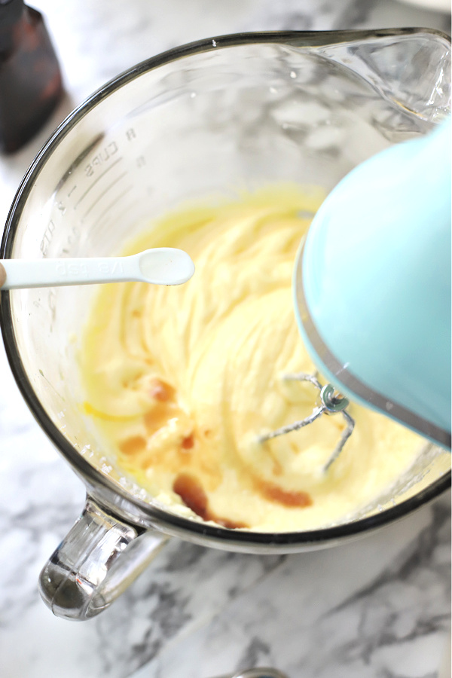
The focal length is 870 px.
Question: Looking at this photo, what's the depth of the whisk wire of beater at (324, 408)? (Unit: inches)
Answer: 16.0 inches

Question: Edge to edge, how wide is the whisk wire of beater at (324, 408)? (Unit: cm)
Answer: 4.4 centimetres

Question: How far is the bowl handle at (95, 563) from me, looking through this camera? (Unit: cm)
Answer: 36.2 centimetres

